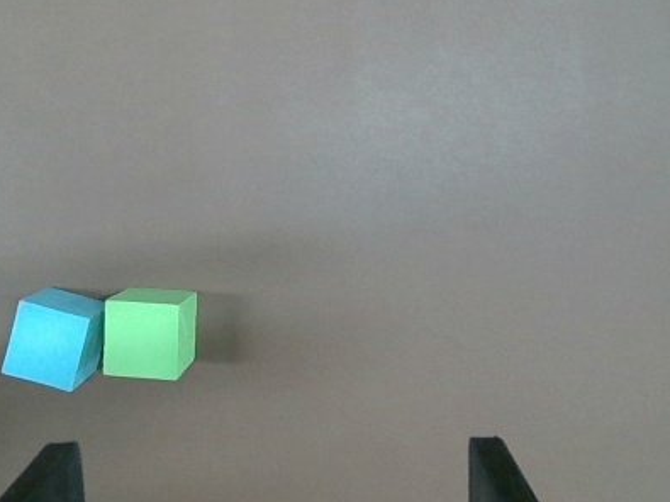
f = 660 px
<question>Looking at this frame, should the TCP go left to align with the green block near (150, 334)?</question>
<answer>Yes</answer>
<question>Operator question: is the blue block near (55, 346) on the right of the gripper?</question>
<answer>No</answer>
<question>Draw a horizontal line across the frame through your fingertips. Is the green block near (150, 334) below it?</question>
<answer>No</answer>
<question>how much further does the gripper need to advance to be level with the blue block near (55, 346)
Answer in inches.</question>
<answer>~13.6 in</answer>
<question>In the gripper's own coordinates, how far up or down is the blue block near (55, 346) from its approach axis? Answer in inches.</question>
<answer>3.5 in down</answer>
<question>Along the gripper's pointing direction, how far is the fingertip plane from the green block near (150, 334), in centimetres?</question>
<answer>~34.3 cm</answer>
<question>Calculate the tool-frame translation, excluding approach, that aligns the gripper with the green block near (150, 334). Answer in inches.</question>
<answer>4.7 in left, 3.1 in down</answer>
